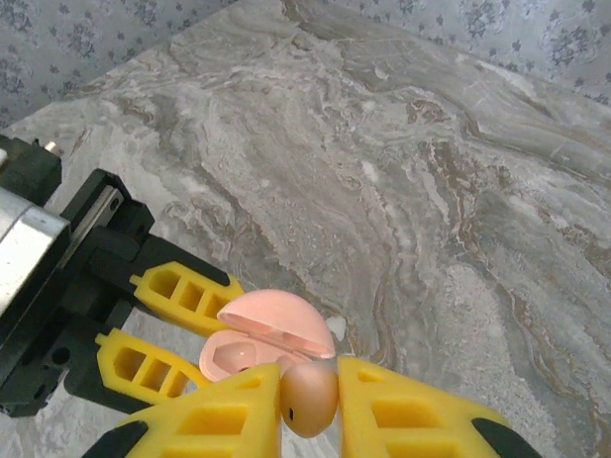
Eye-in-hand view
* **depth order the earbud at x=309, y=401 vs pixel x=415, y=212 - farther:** pixel x=415, y=212
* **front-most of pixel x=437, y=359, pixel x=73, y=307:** pixel x=73, y=307
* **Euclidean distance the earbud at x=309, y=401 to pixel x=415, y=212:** 323 millimeters
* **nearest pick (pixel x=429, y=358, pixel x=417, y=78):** pixel x=429, y=358
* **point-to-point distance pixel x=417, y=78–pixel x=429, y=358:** 368 millimeters
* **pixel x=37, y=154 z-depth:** 105 millimeters
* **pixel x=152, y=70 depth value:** 576 millimeters
